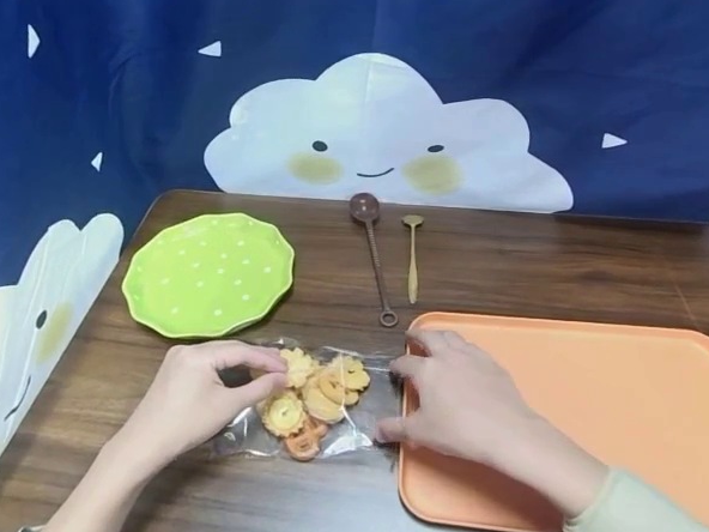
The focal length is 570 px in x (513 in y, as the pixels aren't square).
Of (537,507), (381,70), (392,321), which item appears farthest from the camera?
(392,321)

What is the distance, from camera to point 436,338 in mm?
534

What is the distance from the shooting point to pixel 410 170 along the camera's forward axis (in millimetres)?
699

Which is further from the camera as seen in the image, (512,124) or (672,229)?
(672,229)

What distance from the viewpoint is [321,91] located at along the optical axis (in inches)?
24.12

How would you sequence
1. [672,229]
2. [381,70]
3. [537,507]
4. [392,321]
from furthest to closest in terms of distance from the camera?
[672,229], [392,321], [381,70], [537,507]

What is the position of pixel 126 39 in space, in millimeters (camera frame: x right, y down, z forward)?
(-237, -261, 565)

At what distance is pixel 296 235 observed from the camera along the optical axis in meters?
0.731

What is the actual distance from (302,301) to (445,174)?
24.2 centimetres

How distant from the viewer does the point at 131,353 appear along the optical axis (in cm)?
63.9

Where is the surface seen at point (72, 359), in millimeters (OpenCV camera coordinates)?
(-314, 114, 649)

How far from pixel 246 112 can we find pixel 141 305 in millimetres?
276

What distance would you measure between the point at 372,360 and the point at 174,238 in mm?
312

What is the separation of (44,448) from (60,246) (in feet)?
0.731

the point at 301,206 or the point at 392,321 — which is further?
the point at 301,206

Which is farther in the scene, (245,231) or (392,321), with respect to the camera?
(245,231)

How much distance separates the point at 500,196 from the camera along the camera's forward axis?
2.330 feet

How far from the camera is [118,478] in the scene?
0.459 metres

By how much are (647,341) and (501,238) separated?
0.211 m

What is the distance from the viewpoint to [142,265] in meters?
0.702

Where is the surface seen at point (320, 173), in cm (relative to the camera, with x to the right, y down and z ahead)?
(-4.3, -13.2, 72.1)

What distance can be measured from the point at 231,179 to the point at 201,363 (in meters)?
0.351

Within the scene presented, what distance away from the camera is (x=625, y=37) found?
504 mm
